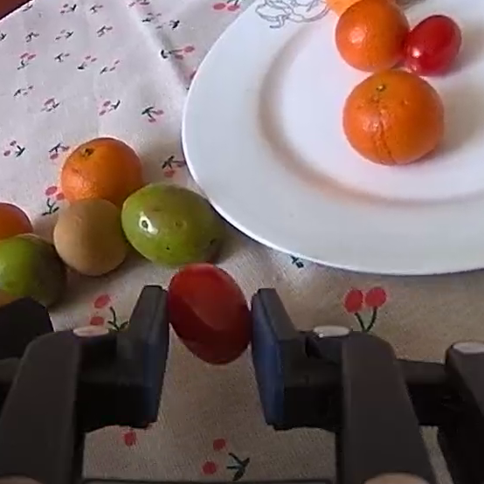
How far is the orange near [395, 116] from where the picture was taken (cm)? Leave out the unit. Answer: 19.5
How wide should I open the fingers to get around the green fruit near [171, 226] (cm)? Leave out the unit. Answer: 3.5
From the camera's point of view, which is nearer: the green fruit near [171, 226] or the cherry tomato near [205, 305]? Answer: cherry tomato
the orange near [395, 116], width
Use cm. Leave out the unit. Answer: 3.3
